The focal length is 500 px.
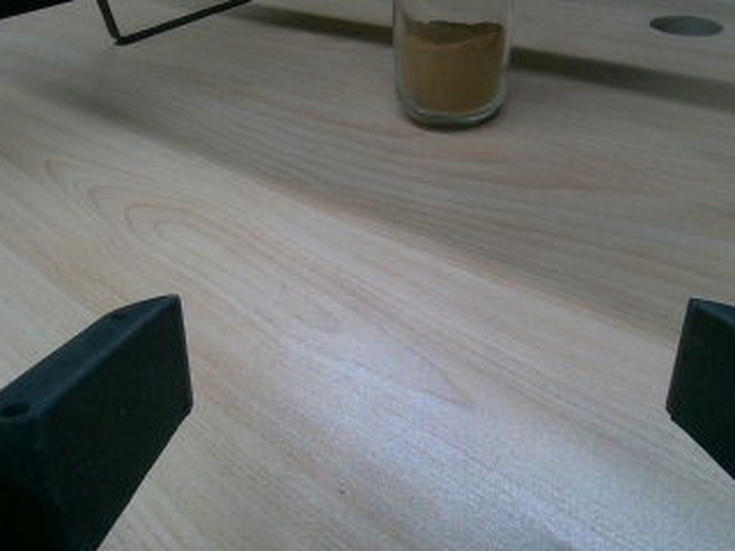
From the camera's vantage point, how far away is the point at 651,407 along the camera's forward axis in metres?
0.118

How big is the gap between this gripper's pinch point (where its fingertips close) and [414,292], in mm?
38

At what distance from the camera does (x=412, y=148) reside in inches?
8.43

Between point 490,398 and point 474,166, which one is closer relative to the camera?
point 490,398

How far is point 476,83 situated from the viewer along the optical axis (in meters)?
0.212

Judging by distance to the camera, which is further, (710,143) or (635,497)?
(710,143)

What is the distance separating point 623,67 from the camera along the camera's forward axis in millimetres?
269

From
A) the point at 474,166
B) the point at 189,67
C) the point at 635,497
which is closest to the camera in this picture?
the point at 635,497

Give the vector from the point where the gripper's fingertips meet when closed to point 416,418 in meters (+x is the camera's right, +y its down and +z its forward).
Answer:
(0.000, 0.028, 0.007)

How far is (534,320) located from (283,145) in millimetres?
135

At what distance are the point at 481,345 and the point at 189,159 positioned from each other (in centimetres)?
15.1

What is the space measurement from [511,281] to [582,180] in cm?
6.7

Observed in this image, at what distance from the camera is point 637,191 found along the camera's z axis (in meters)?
0.183

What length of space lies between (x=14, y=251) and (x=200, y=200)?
2.51 inches

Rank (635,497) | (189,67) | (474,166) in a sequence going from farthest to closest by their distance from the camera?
(189,67) > (474,166) > (635,497)

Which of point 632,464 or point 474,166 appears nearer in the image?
point 632,464

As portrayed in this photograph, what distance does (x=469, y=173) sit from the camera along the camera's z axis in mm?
198

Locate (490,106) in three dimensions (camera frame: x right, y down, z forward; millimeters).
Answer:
(55, -76, 222)

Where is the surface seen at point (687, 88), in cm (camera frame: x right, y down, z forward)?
(16.3, -9.5, 24.7)

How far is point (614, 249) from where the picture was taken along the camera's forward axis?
16.0 cm

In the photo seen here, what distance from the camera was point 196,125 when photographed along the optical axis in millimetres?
240

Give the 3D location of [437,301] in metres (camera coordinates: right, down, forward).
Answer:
(0.021, 0.008, 0.147)

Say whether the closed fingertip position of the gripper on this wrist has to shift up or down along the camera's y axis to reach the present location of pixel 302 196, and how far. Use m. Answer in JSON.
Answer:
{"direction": "up", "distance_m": 0.037}

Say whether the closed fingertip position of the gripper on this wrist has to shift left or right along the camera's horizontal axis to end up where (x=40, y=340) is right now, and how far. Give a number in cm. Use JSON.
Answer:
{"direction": "left", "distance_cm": 10.5}

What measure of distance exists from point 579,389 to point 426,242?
68mm

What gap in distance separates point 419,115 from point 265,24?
7.53 inches

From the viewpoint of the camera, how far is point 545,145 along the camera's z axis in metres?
0.211
